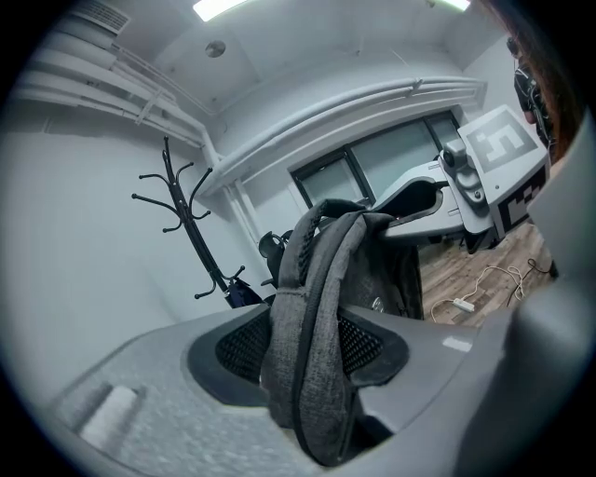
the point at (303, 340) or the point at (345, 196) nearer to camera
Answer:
The point at (303, 340)
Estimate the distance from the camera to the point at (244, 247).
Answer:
Approximately 2.06 metres
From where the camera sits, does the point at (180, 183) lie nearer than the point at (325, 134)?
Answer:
Yes
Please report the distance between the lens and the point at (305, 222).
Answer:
Approximately 0.11 metres
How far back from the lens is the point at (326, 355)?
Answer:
Approximately 0.06 metres
